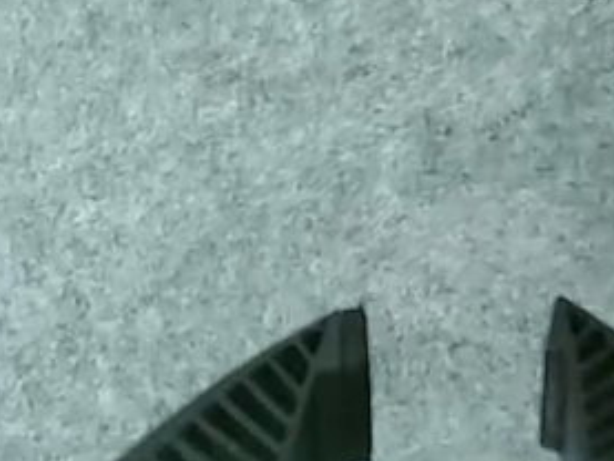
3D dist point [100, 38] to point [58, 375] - 8 cm
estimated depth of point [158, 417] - 24 cm
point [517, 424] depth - 20 cm
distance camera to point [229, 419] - 11 cm
